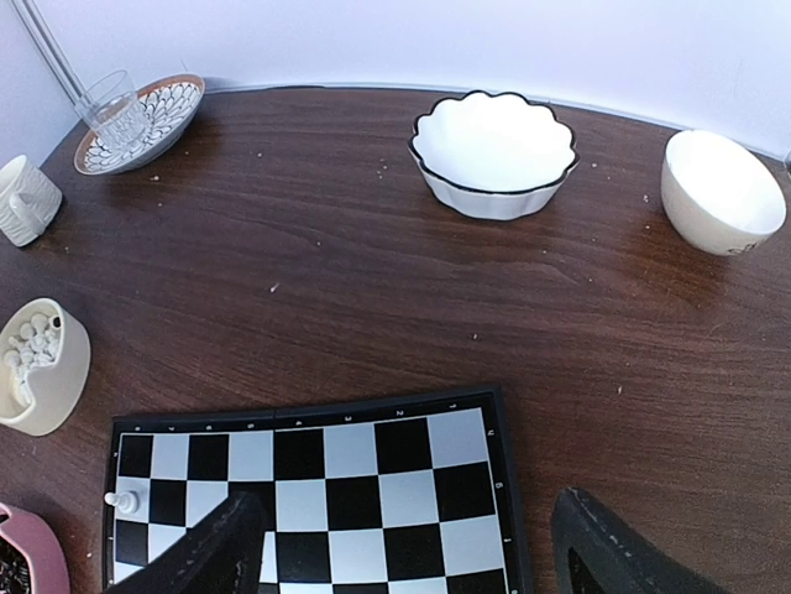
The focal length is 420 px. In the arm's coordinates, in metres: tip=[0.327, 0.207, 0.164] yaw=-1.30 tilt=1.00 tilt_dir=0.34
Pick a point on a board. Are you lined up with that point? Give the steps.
Board: pixel (391, 495)
Spot straight below the gripper: (437, 529)
Error right in the picture: about -0.025 m
Error up in the picture: about 0.021 m
Picture right, in the arm's axes = (cos(yaw), sin(yaw)) = (cos(-1.30), sin(-1.30)) = (0.267, -0.964)
Picture up, in the arm's axes = (-sin(yaw), cos(yaw)) = (0.964, 0.267)
Move = error right * picture right + error up * picture up = -0.025 * (0.267, -0.964) + 0.021 * (0.964, 0.267) = (0.014, 0.030) m
Goal = tip + move = (0.327, 0.207) + (0.014, 0.030) = (0.341, 0.237) m
Distance to move = sqrt(0.014^2 + 0.030^2) = 0.033 m
Lined up (within 0.02 m)? 0.033 >= 0.02, so no
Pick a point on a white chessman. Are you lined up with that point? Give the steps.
White chessman: pixel (125, 501)
Spot straight below the gripper: (437, 529)
Error right in the picture: about -0.212 m
Error up in the picture: about 0.000 m
Picture right, in the arm's axes = (cos(yaw), sin(yaw)) = (cos(-1.30), sin(-1.30)) = (0.267, -0.964)
Picture up, in the arm's axes = (-sin(yaw), cos(yaw)) = (0.964, 0.267)
Move = error right * picture right + error up * picture up = -0.212 * (0.267, -0.964) + 0.000 * (0.964, 0.267) = (-0.057, 0.204) m
Goal = tip + move = (0.327, 0.207) + (-0.057, 0.204) = (0.270, 0.411) m
Distance to move = sqrt((-0.057)^2 + 0.204^2) = 0.212 m
Lined up (within 0.02 m)? 0.212 >= 0.02, so no
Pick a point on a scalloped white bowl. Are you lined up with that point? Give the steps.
Scalloped white bowl: pixel (496, 155)
Spot straight below the gripper: (437, 529)
Error right in the picture: about 0.070 m
Error up in the picture: about 0.299 m
Picture right, in the arm's axes = (cos(yaw), sin(yaw)) = (cos(-1.30), sin(-1.30)) = (0.267, -0.964)
Picture up, in the arm's axes = (-sin(yaw), cos(yaw)) = (0.964, 0.267)
Move = error right * picture right + error up * picture up = 0.070 * (0.267, -0.964) + 0.299 * (0.964, 0.267) = (0.307, 0.012) m
Goal = tip + move = (0.327, 0.207) + (0.307, 0.012) = (0.634, 0.219) m
Distance to move = sqrt(0.307^2 + 0.012^2) = 0.307 m
Lined up (within 0.02 m)? 0.307 >= 0.02, so no
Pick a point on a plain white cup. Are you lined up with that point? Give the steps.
Plain white cup: pixel (723, 201)
Spot straight below the gripper: (437, 529)
Error right in the picture: about 0.278 m
Error up in the picture: about 0.227 m
Picture right, in the arm's axes = (cos(yaw), sin(yaw)) = (cos(-1.30), sin(-1.30)) = (0.267, -0.964)
Picture up, in the arm's axes = (-sin(yaw), cos(yaw)) = (0.964, 0.267)
Move = error right * picture right + error up * picture up = 0.278 * (0.267, -0.964) + 0.227 * (0.964, 0.267) = (0.293, -0.207) m
Goal = tip + move = (0.327, 0.207) + (0.293, -0.207) = (0.620, 0.000) m
Distance to move = sqrt(0.293^2 + (-0.207)^2) = 0.359 m
Lined up (within 0.02 m)? 0.359 >= 0.02, so no
